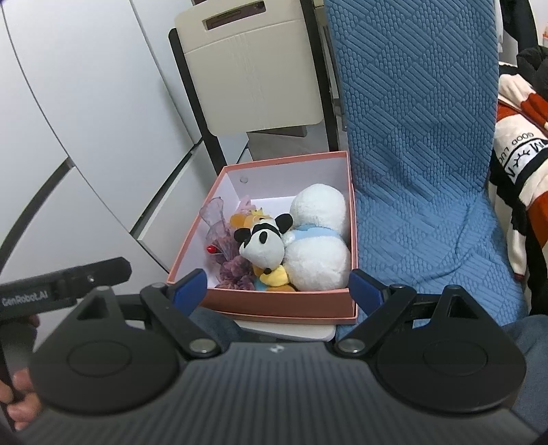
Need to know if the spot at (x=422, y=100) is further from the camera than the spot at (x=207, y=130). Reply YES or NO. NO
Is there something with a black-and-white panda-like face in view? Yes, there is.
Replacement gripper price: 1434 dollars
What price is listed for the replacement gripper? 1434 dollars
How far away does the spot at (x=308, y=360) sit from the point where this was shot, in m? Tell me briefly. 0.050 meters, roughly.
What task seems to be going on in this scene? Soft toys seem to be being put into or taken out of a box.
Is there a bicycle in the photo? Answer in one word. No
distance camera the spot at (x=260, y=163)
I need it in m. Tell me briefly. Close to 0.572 meters.
